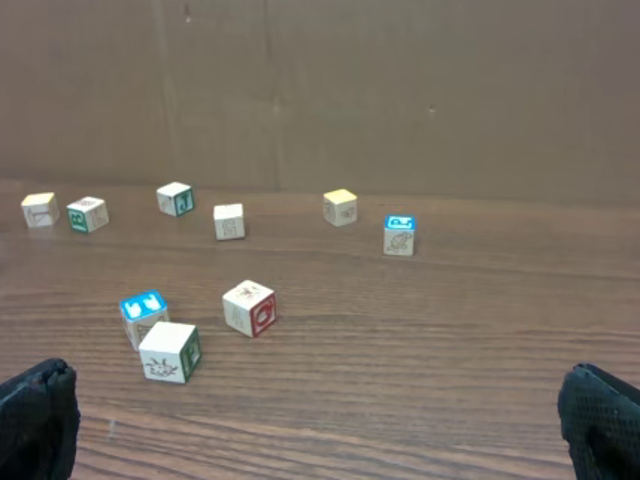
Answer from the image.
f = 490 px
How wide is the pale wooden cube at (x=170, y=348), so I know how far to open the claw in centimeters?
4.3 cm
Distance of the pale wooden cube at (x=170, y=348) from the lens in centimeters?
33.3 cm
